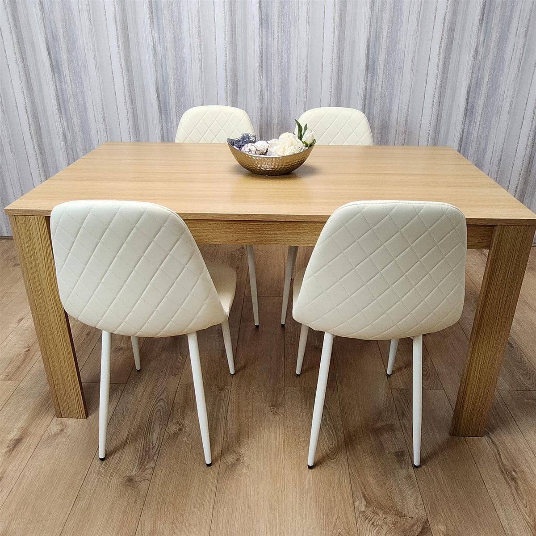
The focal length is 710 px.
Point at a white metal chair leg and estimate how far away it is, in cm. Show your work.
Position in the image: (320, 396)
Endpoints: (309, 468), (328, 334)
Size in the image = sqrt((328 - 309)^2 + (468 - 334)^2) = 135 px
Actual size: about 40.2 cm
Distance from the camera = focal length * actual size / size in the image = 710 * 40.2 / 135 = 211.4 cm
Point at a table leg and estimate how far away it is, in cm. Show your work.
Position in the image: (49, 315)
Endpoints: (25, 215), (73, 416)
Size in the image = sqrt((73 - 25)^2 + (416 - 215)^2) = 207 px
Actual size: about 63.8 cm
Distance from the camera = focal length * actual size / size in the image = 710 * 63.8 / 207 = 218.8 cm
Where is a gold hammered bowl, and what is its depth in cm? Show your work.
Position in the image: (269, 161)
Endpoints: (235, 159), (304, 161)
Size in the image = sqrt((304 - 235)^2 + (161 - 159)^2) = 69 px
Actual size: about 22.9 cm
Distance from the camera = focal length * actual size / size in the image = 710 * 22.9 / 69 = 235.6 cm
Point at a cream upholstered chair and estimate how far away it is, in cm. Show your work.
Position in the image: (382, 284)
Endpoints: (307, 464), (427, 203)
Size in the image = sqrt((427 - 307)^2 + (464 - 203)^2) = 287 px
Actual size: about 76.4 cm
Distance from the camera = focal length * actual size / size in the image = 710 * 76.4 / 287 = 189.0 cm
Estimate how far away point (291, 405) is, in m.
2.416
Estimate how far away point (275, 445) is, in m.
2.255
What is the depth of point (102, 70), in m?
3.328
